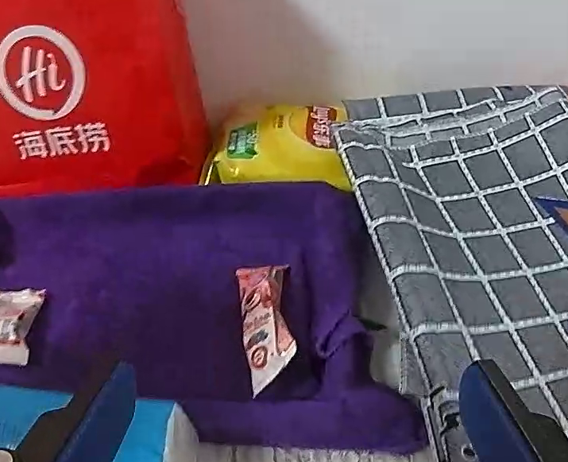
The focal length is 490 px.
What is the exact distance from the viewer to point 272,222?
39.6cm

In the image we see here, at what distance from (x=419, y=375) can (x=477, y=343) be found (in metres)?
0.039

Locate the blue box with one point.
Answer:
(121, 456)

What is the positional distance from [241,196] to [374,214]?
0.405ft

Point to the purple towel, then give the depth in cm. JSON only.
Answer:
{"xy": [144, 281], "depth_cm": 37.0}

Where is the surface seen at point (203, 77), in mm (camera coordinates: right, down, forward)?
(-80, -153, 469)

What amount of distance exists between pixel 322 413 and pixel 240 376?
0.069 meters

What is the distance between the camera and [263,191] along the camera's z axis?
0.400 m

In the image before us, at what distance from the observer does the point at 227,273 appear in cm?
36.9

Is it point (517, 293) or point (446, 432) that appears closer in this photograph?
point (446, 432)

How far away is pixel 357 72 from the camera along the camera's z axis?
1.550ft

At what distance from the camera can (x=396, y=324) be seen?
0.327 meters

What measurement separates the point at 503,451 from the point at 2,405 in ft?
0.813

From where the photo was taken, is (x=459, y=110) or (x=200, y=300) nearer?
(x=200, y=300)

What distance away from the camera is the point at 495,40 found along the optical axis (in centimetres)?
44.9

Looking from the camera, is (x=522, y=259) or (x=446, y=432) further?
(x=522, y=259)

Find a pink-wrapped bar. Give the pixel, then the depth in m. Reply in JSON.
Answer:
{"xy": [264, 329], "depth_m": 0.288}

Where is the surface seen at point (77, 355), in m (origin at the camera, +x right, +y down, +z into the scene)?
(-0.145, 0.087, 0.315)

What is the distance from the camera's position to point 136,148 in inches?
15.25

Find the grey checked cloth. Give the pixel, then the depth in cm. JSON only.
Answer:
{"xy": [517, 250], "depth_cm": 33.2}

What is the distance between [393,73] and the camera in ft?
1.556
